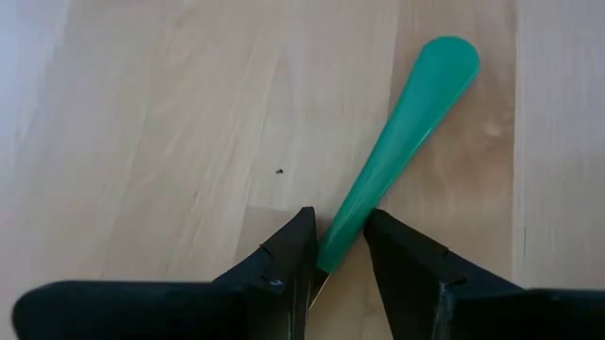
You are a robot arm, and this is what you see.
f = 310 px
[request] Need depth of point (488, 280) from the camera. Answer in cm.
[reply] Looks like 5.9 cm.
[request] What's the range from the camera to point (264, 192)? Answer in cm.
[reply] Around 11.9 cm.
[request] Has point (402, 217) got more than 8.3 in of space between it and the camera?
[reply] No.
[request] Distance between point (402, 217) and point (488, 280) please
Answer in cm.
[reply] About 5.2 cm.
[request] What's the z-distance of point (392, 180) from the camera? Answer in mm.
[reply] Around 109 mm.
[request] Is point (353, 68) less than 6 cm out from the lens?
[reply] No.
